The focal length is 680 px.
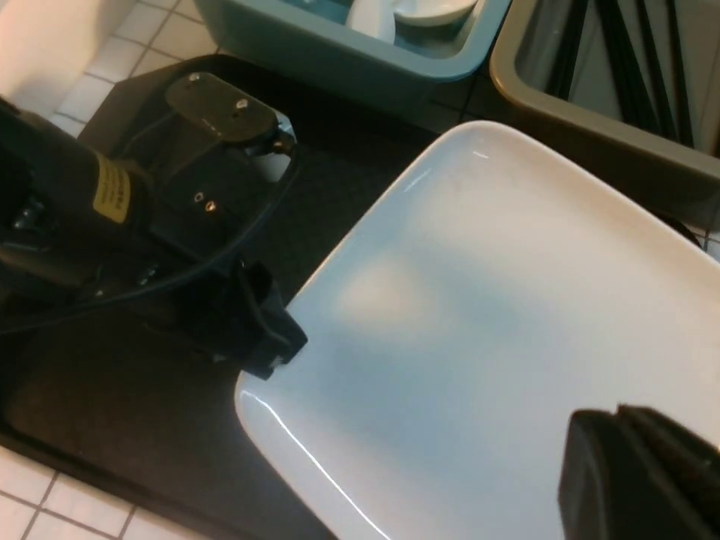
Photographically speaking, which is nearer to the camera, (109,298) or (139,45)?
(109,298)

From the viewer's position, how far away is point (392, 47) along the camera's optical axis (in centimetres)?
42.0

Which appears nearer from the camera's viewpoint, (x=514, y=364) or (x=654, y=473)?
(x=654, y=473)

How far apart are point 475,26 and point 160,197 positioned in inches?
10.00

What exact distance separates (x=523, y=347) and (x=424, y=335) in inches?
2.32

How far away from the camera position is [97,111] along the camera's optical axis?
462 mm

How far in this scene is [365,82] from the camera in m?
0.46

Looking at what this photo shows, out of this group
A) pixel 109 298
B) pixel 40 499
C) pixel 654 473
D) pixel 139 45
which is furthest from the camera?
pixel 139 45

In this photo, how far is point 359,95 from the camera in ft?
1.58

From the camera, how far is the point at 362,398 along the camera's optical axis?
400 mm

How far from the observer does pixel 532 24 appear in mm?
461

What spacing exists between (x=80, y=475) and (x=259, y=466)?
0.10m

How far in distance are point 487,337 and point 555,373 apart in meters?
0.04

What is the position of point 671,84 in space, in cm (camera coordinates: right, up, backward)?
(24.9, 14.8, -54.7)

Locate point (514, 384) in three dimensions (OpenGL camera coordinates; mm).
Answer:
(92, -68, -403)

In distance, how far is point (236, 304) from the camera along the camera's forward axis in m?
0.32

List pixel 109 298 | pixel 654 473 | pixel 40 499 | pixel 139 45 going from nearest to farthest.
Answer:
pixel 654 473, pixel 109 298, pixel 40 499, pixel 139 45

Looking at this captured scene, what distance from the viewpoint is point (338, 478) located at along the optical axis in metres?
0.38

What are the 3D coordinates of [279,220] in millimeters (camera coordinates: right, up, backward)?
(-54, 33, -460)

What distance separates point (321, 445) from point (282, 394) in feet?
0.12

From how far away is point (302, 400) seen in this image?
1.302ft

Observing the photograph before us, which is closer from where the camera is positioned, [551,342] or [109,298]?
[109,298]

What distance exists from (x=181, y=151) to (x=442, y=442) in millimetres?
217
